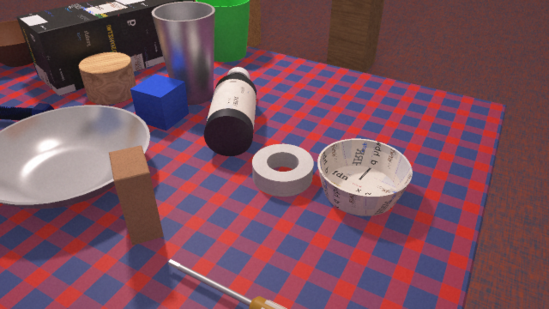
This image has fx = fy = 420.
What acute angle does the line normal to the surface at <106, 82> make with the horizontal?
About 0 degrees.
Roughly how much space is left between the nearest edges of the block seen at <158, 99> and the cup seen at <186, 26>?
About 11 millimetres.
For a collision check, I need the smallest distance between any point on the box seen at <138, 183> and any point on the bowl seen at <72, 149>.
About 9 millimetres.
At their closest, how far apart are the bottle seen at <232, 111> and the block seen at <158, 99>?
About 34 millimetres.
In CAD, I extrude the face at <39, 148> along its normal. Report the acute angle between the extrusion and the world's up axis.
About 34 degrees.
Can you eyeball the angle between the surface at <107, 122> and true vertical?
About 42 degrees.
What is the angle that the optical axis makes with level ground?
About 37 degrees.
